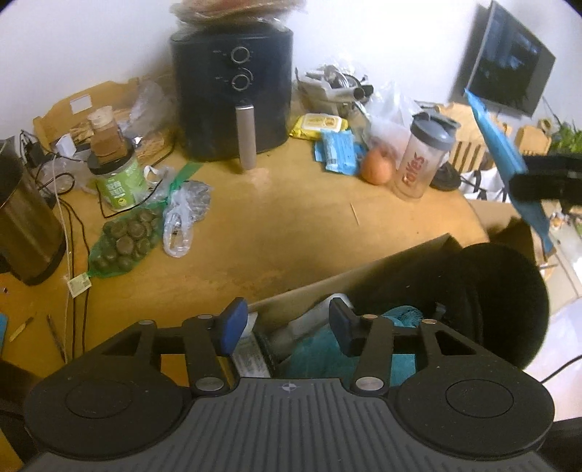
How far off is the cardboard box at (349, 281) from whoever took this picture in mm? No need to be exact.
231 mm
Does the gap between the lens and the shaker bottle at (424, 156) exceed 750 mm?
No
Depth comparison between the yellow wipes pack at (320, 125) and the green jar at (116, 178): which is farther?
The yellow wipes pack
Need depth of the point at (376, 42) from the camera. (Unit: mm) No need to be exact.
761 mm
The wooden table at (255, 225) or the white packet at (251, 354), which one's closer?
The white packet
